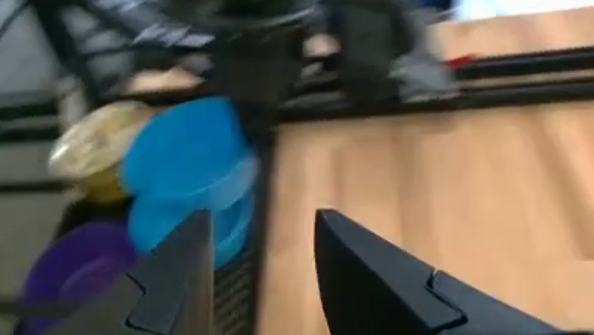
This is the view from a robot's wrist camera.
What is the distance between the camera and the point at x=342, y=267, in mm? 91 millimetres.
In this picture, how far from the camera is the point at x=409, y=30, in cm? 52.9 centimetres.
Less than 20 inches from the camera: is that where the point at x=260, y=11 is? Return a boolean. True
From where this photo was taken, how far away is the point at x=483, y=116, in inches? 23.5 inches.
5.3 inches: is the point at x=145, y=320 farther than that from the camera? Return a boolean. False
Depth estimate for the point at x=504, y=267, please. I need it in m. 0.466 metres.
